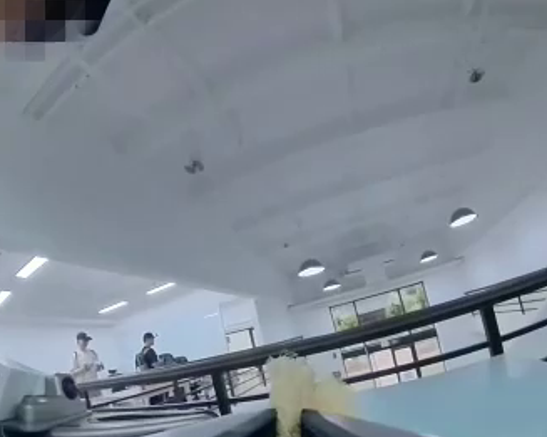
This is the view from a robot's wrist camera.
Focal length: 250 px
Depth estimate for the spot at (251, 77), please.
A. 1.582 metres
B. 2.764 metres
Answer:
B
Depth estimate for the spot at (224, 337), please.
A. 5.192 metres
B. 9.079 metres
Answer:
A
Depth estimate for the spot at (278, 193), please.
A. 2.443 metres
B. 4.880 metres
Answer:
B
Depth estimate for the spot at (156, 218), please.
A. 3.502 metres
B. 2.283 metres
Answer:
A
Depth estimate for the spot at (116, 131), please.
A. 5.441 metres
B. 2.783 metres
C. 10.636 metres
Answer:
B
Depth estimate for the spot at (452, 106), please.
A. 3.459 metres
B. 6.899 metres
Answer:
A
